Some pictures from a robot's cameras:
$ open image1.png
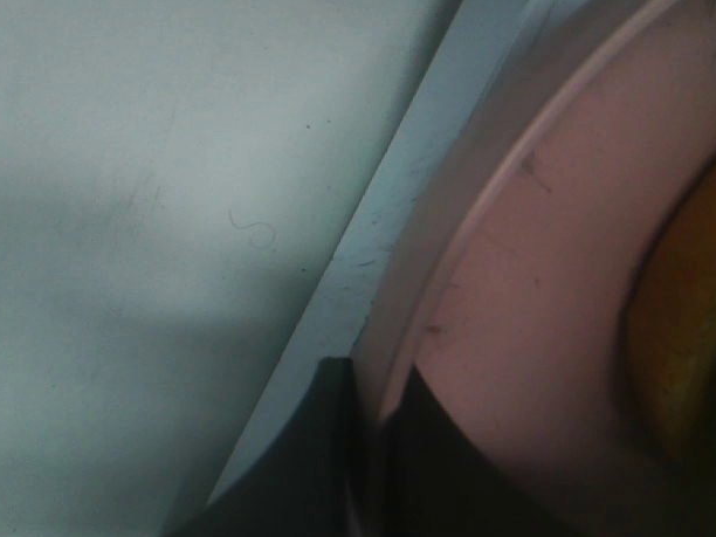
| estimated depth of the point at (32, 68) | 5.3 inches |
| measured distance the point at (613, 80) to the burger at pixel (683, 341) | 2.3 inches |
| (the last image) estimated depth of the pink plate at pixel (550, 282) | 5.0 inches |
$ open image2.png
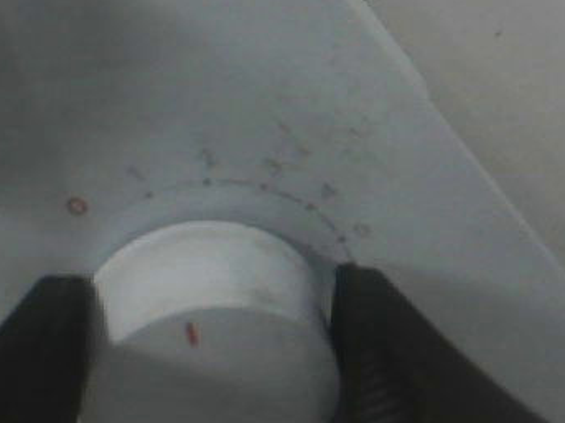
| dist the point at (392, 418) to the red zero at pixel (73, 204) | 2.0 inches |
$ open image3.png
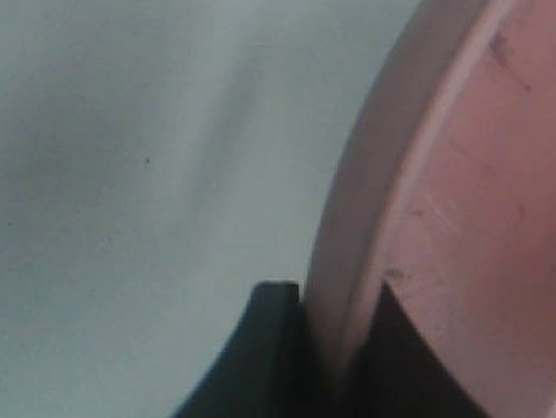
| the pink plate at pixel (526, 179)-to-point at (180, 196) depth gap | 4.1 inches |
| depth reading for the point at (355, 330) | 3.9 inches |
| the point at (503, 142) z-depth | 5.1 inches |
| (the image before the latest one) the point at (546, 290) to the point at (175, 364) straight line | 2.6 inches |
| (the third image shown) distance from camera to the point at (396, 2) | 11.0 inches |
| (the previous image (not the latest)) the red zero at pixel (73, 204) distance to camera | 4.4 inches |
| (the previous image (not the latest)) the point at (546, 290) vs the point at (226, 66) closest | the point at (226, 66) |
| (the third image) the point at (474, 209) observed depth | 5.1 inches |
